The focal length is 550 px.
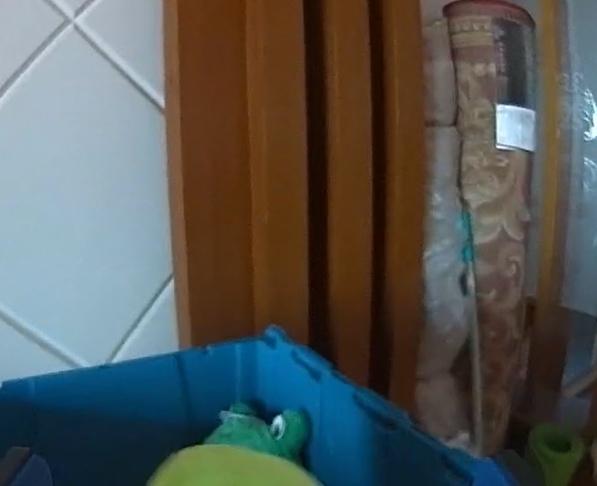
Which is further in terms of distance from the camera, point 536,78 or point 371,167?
point 536,78

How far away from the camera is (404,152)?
1003mm

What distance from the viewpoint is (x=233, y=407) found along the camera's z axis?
23.33 inches

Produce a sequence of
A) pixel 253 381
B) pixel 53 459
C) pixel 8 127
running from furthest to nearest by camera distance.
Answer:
pixel 8 127, pixel 253 381, pixel 53 459

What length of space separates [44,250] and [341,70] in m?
0.561

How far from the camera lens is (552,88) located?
1.212 meters

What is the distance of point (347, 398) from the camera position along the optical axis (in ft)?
1.544

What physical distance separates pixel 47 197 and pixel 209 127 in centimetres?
27.2

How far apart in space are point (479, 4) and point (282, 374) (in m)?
0.922

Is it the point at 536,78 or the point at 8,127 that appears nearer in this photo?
the point at 8,127

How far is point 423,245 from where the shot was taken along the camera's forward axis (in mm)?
1080

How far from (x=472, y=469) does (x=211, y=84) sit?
655 millimetres

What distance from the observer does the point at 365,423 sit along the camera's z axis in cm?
44.3

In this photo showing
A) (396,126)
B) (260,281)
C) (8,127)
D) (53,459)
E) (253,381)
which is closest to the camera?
(53,459)

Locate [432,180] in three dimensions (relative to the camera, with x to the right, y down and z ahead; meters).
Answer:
(0.272, -0.129, 1.094)

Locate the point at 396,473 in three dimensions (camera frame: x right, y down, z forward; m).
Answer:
(0.080, 0.180, 0.402)

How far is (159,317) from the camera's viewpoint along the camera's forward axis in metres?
0.927

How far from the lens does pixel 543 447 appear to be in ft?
3.721

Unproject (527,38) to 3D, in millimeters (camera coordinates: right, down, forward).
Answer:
(519, -469, 1114)

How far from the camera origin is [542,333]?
1336 mm

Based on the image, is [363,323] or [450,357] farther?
[450,357]

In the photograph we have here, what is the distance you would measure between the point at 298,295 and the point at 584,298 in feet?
2.700

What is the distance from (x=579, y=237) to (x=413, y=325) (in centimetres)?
55.2
